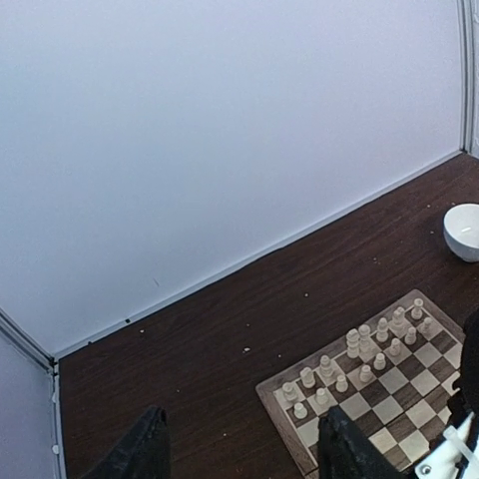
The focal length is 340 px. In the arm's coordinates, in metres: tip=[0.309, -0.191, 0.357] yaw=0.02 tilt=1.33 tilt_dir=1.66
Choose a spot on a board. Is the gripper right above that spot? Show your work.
Board: pixel (401, 411)
Where the gripper would land: below the image
Offset right in the image ≈ 0.115 m
Offset up in the image ≈ 0.109 m
Image right, in the arm's axes = (cos(yaw), sin(yaw)) = (cos(0.02), sin(0.02)) = (1.000, 0.020)
Image up, in the arm's axes = (-sin(yaw), cos(yaw)) = (-0.020, 1.000)
Move = offset right * image right + offset up * image up = 0.115 * (1.000, 0.020) + 0.109 * (-0.020, 1.000) = (0.113, 0.111) m
New position = tip + move = (0.309, -0.191) + (0.113, 0.111) = (0.422, -0.080) m
Length of the move = sqrt(0.113^2 + 0.111^2) = 0.158 m
Lined up (within 0.02 m)? 0.158 >= 0.02, so no
